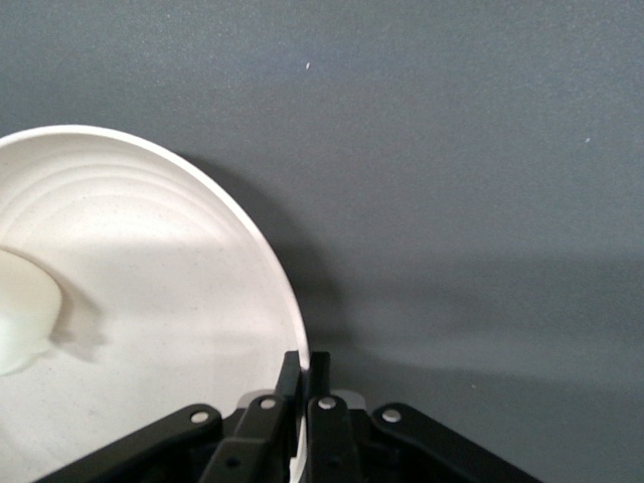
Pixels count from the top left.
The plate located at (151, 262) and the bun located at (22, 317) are 6.1 cm apart.
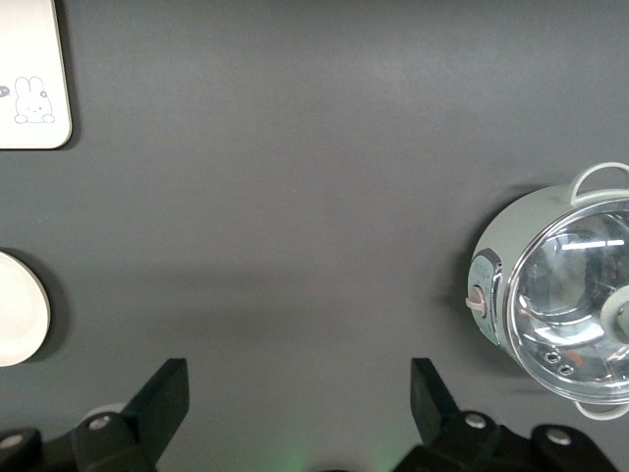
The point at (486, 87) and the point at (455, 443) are 51.5 cm apart.
